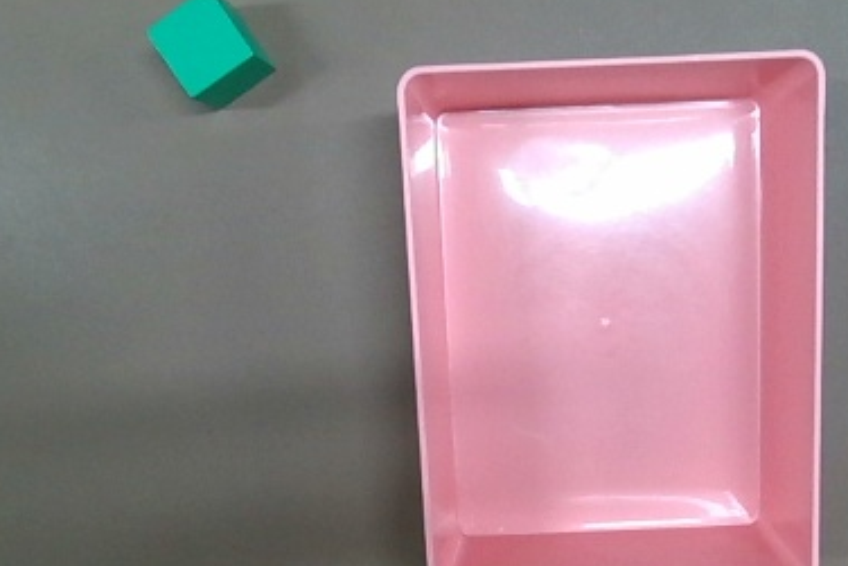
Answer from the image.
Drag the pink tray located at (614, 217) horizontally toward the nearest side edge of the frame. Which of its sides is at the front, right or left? right
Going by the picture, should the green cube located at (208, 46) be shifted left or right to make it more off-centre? left
